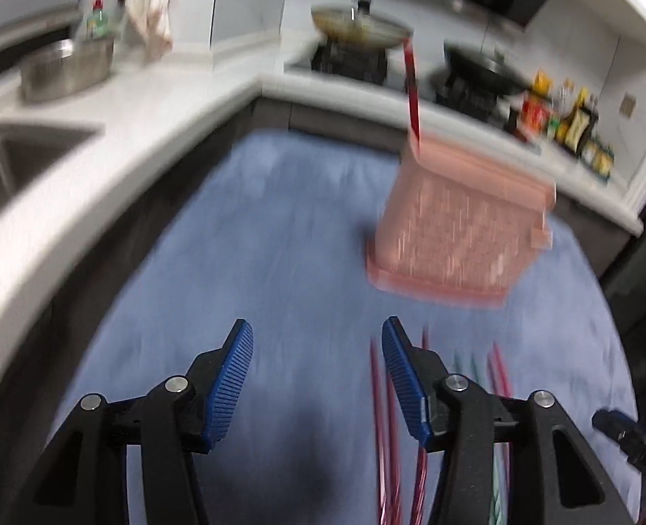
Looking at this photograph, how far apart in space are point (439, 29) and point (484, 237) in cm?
108.3

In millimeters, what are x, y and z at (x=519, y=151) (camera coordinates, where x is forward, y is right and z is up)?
(627, 498, 270)

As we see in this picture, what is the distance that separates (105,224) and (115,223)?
0.129 feet

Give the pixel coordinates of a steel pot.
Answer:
(64, 68)

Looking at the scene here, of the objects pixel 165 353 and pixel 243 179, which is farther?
pixel 243 179

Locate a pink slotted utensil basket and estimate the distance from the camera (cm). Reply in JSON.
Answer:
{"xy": [461, 229], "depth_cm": 25.6}

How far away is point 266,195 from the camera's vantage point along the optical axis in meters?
0.384

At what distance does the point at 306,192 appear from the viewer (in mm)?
404

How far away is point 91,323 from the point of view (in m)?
0.282

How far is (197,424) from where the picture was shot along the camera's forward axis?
0.213ft

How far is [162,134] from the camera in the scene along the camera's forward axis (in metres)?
0.341

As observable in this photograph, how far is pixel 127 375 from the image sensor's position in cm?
20.5

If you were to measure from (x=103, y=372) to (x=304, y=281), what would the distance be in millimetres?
211

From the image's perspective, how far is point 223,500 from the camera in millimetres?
160

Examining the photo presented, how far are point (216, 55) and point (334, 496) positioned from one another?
81.2cm

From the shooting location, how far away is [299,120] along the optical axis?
67.2 centimetres

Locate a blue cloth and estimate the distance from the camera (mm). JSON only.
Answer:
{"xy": [275, 229], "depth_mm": 347}

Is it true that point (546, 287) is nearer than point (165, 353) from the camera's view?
No

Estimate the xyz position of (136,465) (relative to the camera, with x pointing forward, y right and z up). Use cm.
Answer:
(15.9, -13.4, -15.2)

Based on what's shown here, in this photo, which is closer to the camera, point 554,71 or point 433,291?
point 433,291

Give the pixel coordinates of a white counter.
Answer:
(39, 219)

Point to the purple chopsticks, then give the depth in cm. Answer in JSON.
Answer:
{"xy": [383, 419], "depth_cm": 22.4}
